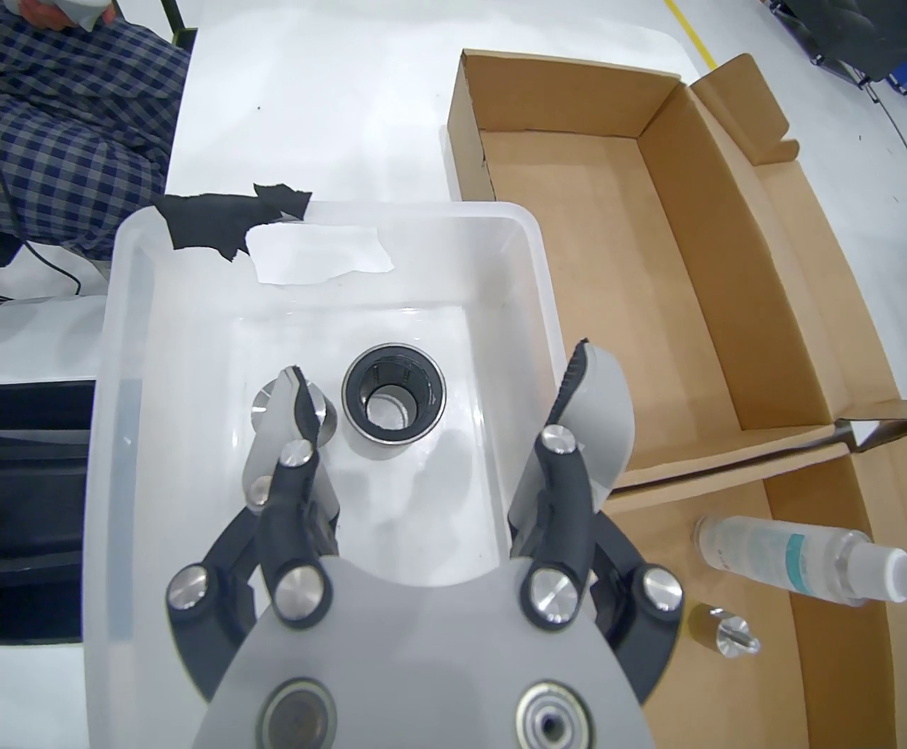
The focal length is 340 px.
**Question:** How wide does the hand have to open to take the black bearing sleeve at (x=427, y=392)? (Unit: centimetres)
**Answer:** 5.1 cm

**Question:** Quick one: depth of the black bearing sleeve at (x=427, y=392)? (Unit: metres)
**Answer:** 0.174 m

